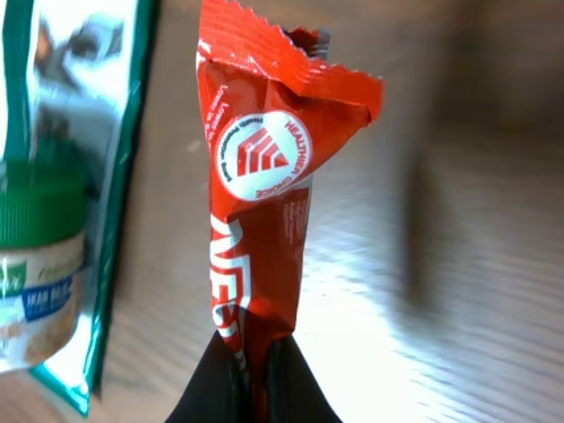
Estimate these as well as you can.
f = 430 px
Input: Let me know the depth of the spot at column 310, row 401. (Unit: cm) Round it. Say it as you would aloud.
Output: Six centimetres.
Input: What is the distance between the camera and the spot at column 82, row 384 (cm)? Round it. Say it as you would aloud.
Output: Twenty-three centimetres.
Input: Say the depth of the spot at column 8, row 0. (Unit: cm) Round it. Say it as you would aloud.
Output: Twenty centimetres.
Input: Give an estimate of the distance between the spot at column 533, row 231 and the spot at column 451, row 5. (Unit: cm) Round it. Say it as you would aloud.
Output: Seven centimetres.
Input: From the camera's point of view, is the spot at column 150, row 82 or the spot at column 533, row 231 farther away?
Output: The spot at column 150, row 82.
